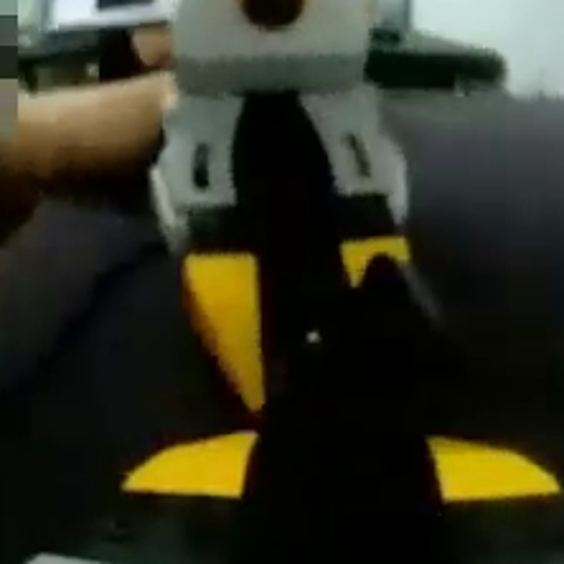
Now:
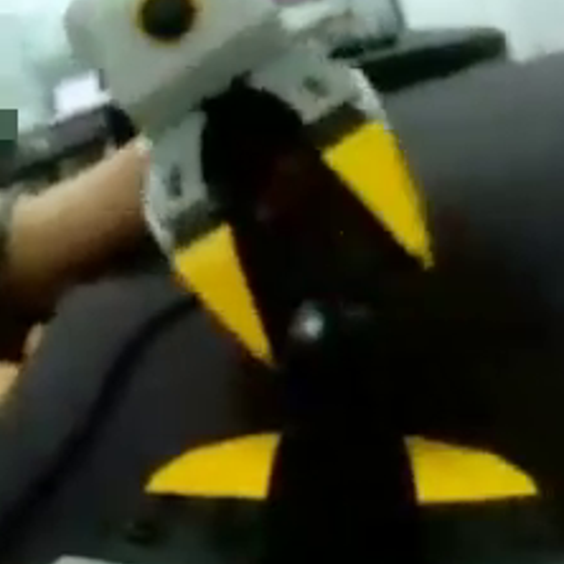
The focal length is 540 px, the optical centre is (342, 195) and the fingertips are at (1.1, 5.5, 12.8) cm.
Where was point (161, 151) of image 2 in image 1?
[188, 117]
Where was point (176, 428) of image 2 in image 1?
[131, 392]
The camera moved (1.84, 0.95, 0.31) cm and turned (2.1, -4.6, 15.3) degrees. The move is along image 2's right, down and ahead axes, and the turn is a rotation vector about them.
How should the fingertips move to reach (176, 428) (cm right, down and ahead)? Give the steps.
In image 1: (131, 392)
Lens distortion: large, but it has little effect on this depth
Without the rotation = (131, 392) rotated by (-2.1, 4.6, -15.3) degrees = (237, 452)
Shift in x = 237 - 176 = 61 px
Pixels from centre = 237 - 342 = -105 px
Depth = (focal length × move right - pixels from centre × move ahead) / shift = (540 × 1.84 - (-105) × 0.31) / 61 = (993.6 - (-32.55)) / 61 = 1026.15 / 61 = 16.8 cm
Right of the camera ≈ -5.8 cm
Down from the camera ≈ 8.1 cm
Offset = (right, down, depth) - fingertips = (-5.8, 8.1, 16.8) - (1.1, 5.5, 12.8) = (-6.9, 2.6, 4.0) cm
Would closing now pinch that exact spot? no
